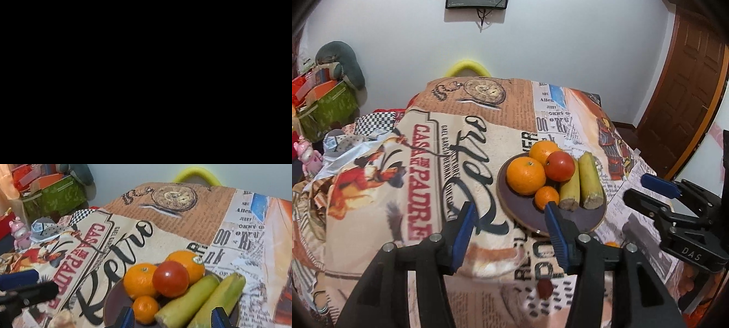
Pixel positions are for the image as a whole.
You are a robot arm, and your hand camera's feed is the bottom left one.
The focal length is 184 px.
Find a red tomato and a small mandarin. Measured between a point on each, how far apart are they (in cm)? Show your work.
Red tomato: at (171, 278), depth ≈ 22.2 cm
Small mandarin: at (146, 309), depth ≈ 22.8 cm
Gap in the image plane ≈ 5.1 cm
Depth gap = 22.8 - 22.2 = 0.6 cm
Distance = √(gap in the image plane² + depth gap²) = √(5.1² + 0.6²) = 5.1 cm
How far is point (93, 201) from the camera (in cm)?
149.5
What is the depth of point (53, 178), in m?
1.083
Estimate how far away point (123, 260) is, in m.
0.346
